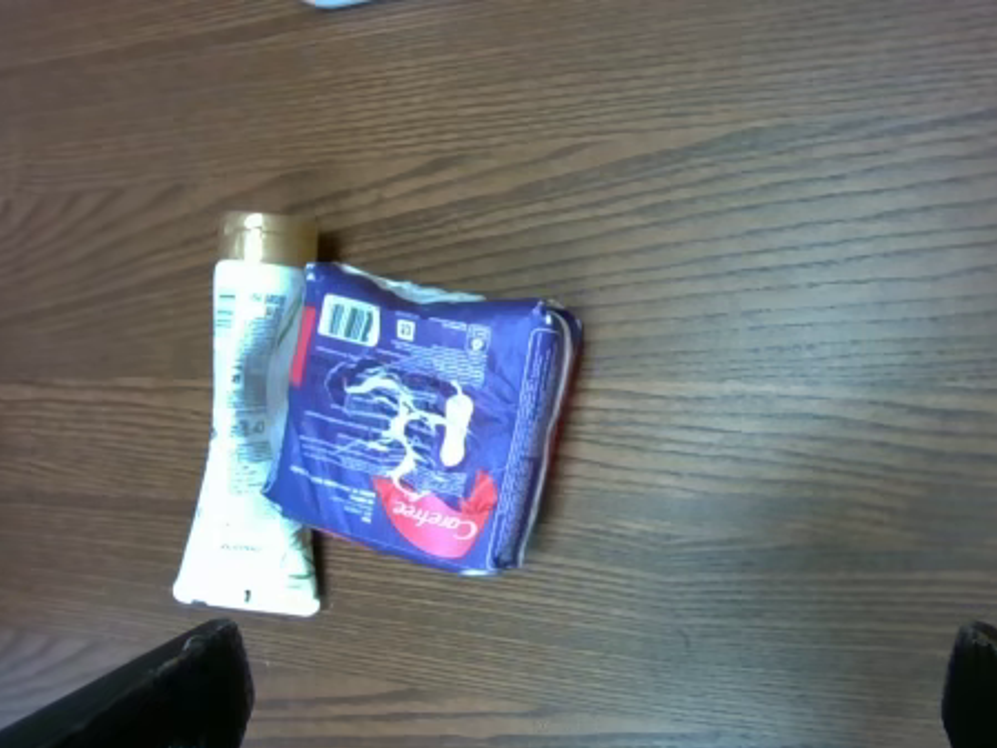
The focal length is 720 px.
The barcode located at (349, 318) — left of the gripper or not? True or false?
true
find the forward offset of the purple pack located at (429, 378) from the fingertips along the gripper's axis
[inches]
8.7 in
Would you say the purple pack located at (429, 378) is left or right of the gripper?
left
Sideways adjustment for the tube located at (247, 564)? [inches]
7.3 in left
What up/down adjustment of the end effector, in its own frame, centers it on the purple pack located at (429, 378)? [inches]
2.1 in down
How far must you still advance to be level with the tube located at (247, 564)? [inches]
9.2 in
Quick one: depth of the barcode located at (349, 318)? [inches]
13.2 in
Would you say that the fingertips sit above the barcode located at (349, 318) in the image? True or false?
false
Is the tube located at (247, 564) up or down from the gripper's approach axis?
down
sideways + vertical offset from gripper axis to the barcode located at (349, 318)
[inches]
4.5 in left, then 1.4 in down
